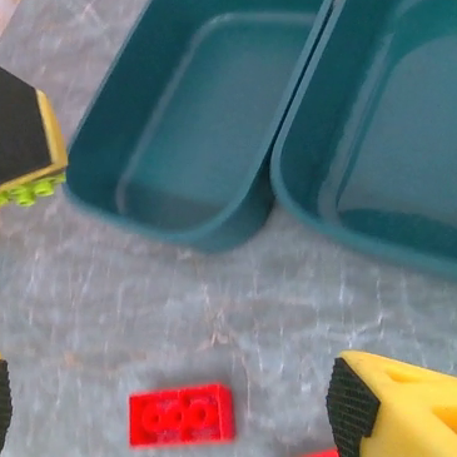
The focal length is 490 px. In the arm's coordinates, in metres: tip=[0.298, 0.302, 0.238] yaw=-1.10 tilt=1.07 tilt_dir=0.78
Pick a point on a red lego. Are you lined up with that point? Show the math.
Red lego: at (180, 413)
Where the gripper would land if it went straight down: (368, 439)
Offset right in the picture ≈ -0.104 m
Offset up in the picture ≈ 0.017 m
Picture right, in the arm's axes = (cos(yaw), sin(yaw)) = (cos(-1.10), sin(-1.10)) = (0.454, -0.891)
Picture up, in the arm's axes = (-sin(yaw), cos(yaw)) = (0.891, 0.454)
Move = offset right * picture right + offset up * picture up = -0.104 * (0.454, -0.891) + 0.017 * (0.891, 0.454) = (-0.032, 0.100) m
Goal = tip + move = (0.298, 0.302) + (-0.032, 0.100) = (0.266, 0.402) m
Length of the move = sqrt((-0.032)^2 + 0.100^2) = 0.105 m
Lined up (within 0.02 m)? 0.105 >= 0.02, so no
